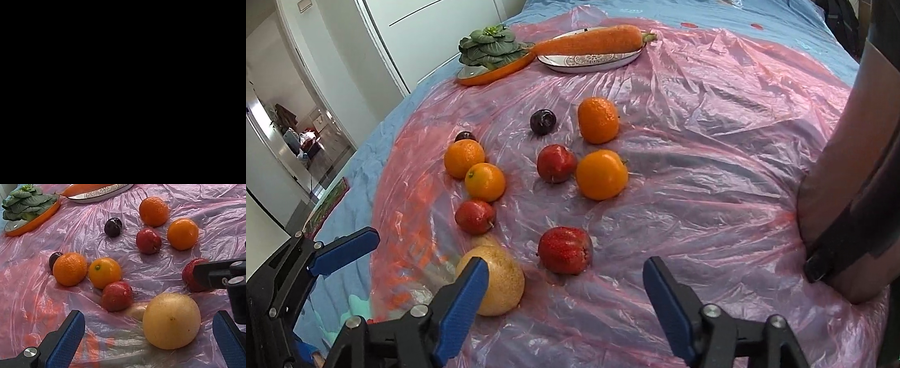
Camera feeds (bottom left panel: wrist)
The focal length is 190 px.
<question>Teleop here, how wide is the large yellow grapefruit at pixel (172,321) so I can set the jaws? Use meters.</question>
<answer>0.050 meters or so.</answer>
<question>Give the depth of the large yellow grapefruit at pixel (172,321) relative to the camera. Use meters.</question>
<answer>Approximately 0.144 meters.</answer>
